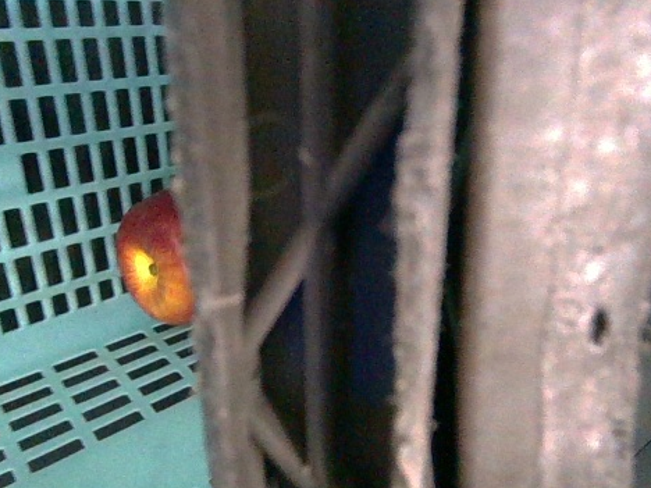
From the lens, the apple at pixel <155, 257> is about 0.264 m away.
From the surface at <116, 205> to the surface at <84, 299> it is 0.057 m.
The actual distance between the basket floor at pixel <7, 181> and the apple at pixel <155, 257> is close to 0.090 m.
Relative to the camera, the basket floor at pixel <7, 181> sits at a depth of 0.279 m.
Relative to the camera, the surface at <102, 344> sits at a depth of 0.326 m.
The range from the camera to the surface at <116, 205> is 0.317 m.
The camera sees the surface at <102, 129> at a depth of 0.304 m.
